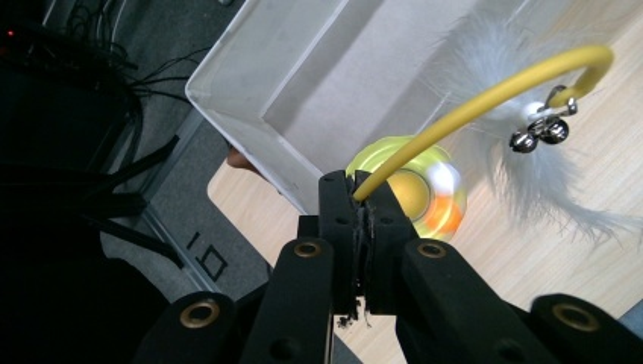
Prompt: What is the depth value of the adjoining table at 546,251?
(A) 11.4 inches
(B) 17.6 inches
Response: (B) 17.6 inches

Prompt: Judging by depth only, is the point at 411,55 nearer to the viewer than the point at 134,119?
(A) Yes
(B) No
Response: (A) Yes

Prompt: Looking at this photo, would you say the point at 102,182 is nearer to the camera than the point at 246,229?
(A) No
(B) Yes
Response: (A) No

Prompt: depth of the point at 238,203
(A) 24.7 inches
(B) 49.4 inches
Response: (A) 24.7 inches

